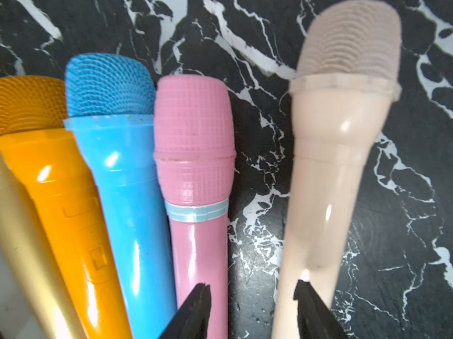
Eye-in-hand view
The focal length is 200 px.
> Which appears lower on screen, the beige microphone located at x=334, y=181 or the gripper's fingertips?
In the picture, the gripper's fingertips appear lower than the beige microphone located at x=334, y=181.
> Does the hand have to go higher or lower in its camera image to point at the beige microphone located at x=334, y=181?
In the wrist camera image, pointing straight at the beige microphone located at x=334, y=181 requires the gripper to move up.
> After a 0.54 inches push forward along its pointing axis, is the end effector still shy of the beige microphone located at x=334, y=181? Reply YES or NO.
YES.
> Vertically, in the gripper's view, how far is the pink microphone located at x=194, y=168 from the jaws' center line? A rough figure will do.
In end-effector coordinates, the vertical delta from the gripper's pointing axis to the pink microphone located at x=194, y=168 is 2 inches up.
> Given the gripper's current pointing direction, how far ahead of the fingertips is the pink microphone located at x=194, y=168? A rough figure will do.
The approach-axis offset between the TCP and the pink microphone located at x=194, y=168 is 1 inch.
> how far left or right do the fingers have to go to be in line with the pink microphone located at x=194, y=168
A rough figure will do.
The lateral move that lines the hand up with the pink microphone located at x=194, y=168 is 1 inch to the left.
